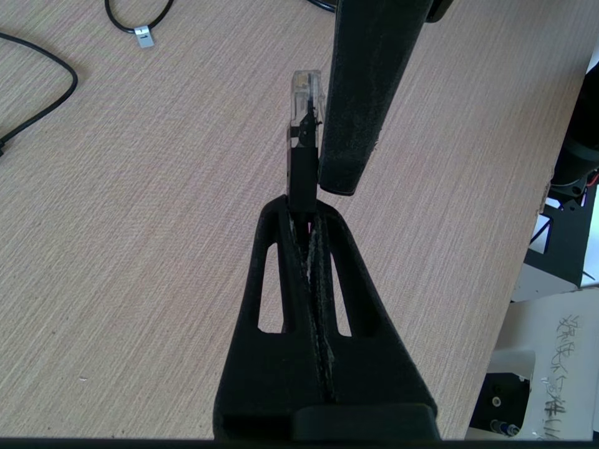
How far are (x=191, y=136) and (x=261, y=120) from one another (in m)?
0.056

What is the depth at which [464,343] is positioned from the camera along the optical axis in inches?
11.65

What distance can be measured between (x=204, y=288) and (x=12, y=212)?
0.134 meters

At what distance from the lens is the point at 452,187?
0.333 meters

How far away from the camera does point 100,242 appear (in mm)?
250

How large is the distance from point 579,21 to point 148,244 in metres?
0.469

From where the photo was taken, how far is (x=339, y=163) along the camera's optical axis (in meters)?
0.111

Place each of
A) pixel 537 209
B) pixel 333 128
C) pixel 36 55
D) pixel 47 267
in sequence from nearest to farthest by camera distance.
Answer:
pixel 333 128
pixel 47 267
pixel 36 55
pixel 537 209

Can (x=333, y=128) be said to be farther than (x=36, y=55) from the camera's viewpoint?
No

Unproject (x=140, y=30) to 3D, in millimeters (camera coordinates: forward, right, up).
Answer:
(301, -124, 151)

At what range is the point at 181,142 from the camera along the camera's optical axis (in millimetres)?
286

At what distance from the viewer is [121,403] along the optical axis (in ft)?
0.745

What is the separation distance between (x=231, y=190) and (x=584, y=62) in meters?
0.373

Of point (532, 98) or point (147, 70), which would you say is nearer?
point (147, 70)

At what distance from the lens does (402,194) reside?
32.0 centimetres

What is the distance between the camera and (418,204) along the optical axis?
32.1 cm

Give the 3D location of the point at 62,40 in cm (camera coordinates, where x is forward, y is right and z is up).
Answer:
(28.7, -17.9, 13.9)
